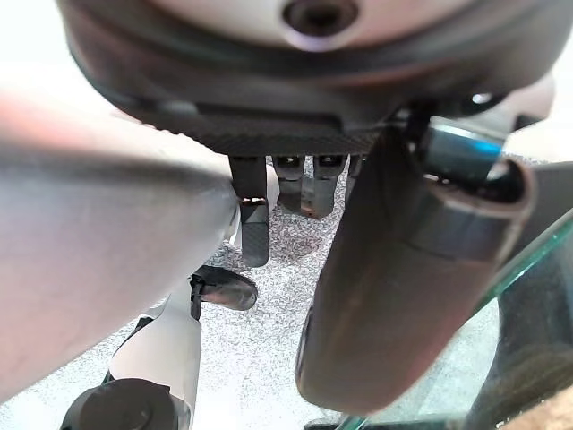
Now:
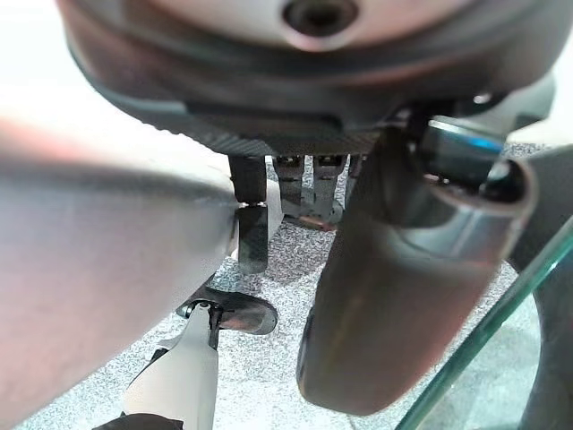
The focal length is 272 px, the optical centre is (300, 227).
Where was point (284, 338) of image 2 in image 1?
[261, 315]
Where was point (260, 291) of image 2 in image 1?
[243, 269]
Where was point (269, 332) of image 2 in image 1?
[247, 309]
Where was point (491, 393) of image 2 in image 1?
[447, 383]
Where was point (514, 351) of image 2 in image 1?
[473, 347]
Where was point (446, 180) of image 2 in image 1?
on the gripper
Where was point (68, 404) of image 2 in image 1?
hidden
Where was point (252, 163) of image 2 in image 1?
on the gripper
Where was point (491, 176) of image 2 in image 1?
on the gripper
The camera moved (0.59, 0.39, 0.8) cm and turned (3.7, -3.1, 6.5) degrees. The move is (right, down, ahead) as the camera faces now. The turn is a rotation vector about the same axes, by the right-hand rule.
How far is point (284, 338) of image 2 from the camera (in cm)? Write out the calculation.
Match in image 1: (261, 315)
Lens distortion: small
Corrected for the turn = (261, 315) rotated by (-3.7, 3.1, -6.5) degrees = (287, 337)
Shift in x = 287 - 284 = 3 px, too small to triangulate
Depth by eye: about 57.4 cm
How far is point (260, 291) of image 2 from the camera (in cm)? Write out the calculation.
Match in image 1: (243, 269)
Lens distortion: small
Corrected for the turn = (243, 269) rotated by (-3.7, 3.1, -6.5) degrees = (264, 292)
Shift in x = 264 - 260 = 4 px, too small to triangulate
Depth by eye: about 55.6 cm
